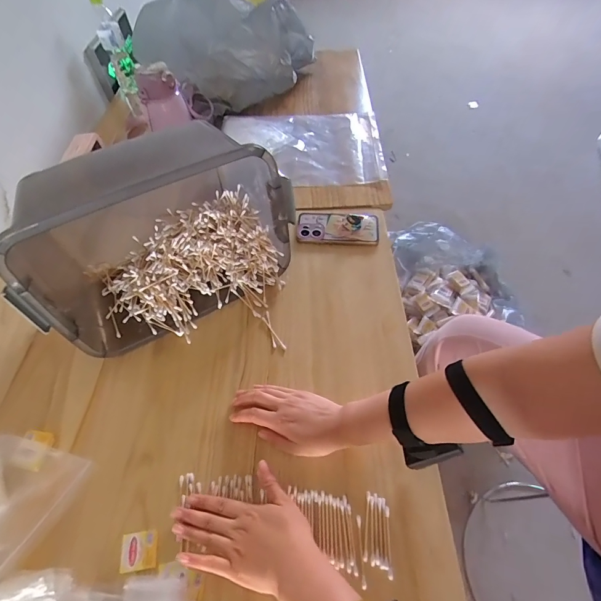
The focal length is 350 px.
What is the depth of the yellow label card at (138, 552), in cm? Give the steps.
Edge pixels: (138, 531), (138, 571)
True size parallel to the image plane: about 4.9 cm
Size in pixels = 571 - 531 = 40 px
Depth = focal length * true size / size in pixels = 350 * 4.9 / 40 = 42.9 cm
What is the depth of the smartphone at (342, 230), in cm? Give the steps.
Edge pixels: (296, 226), (378, 229)
True size parallel to the image plane: about 16.8 cm
Size in pixels = sqrt((378 - 296)^2 + (229 - 226)^2) = 82 px
Depth = focal length * true size / size in pixels = 350 * 16.8 / 82 = 71.7 cm
